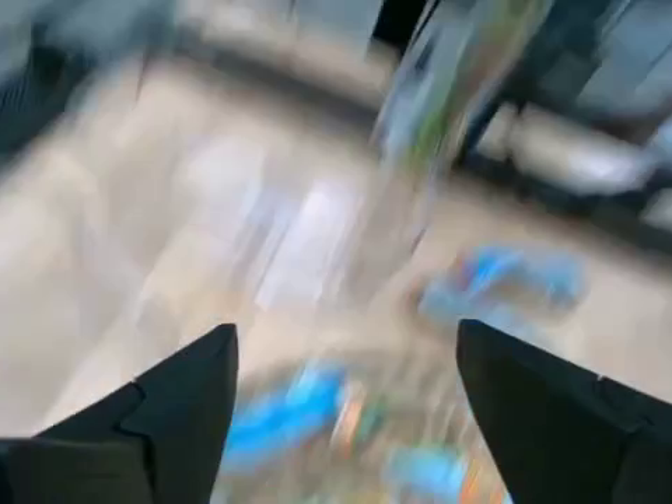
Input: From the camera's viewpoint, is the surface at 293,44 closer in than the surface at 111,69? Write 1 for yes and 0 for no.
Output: 0
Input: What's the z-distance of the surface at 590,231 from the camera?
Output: 51.8 centimetres from the camera.
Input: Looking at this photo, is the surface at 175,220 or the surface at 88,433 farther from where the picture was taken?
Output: The surface at 175,220 is the more distant one.
